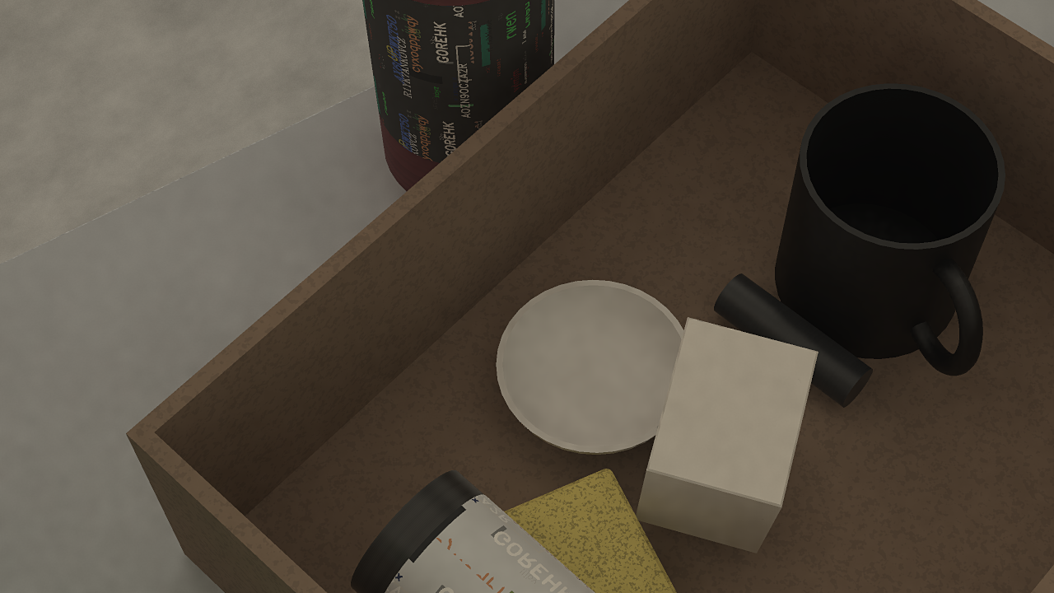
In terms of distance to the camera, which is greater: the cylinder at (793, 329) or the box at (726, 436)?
the cylinder
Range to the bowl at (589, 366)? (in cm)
78.3 cm
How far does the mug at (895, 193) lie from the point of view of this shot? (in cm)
81.6 cm
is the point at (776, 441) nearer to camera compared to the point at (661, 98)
yep
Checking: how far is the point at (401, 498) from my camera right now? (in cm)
75.3 cm
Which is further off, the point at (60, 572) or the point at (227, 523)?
the point at (60, 572)
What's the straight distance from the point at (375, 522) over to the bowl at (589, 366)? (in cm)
12.5 cm
